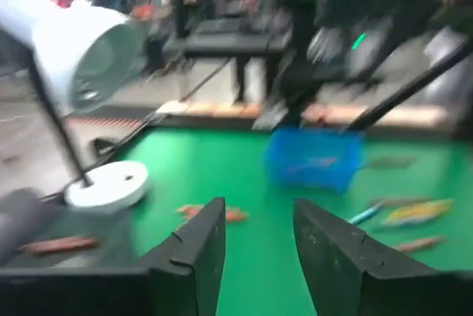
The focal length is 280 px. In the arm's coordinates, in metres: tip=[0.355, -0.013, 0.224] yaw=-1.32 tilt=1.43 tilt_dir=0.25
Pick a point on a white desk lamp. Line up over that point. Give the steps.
White desk lamp: at (83, 61)
Going straight down, the gripper lands: below the picture
Gap right in the picture ≈ -0.167 m
Gap up in the picture ≈ 0.219 m
Picture right, in the arm's axes = (cos(yaw), sin(yaw)) = (cos(-1.32), sin(-1.32)) = (0.248, -0.969)
Picture up, in the arm's axes = (-sin(yaw), cos(yaw)) = (0.969, 0.248)
Move = gap right × picture right + gap up × picture up = -0.167 × (0.248, -0.969) + 0.219 × (0.969, 0.248) = (0.171, 0.216) m
Goal = tip + move = (0.355, -0.013) + (0.171, 0.216) = (0.526, 0.203) m
Length of the move = √(0.171² + 0.216²) = 0.275 m
Lined up to begin with (within 0.02 m)? 0.275 ≥ 0.02, so no
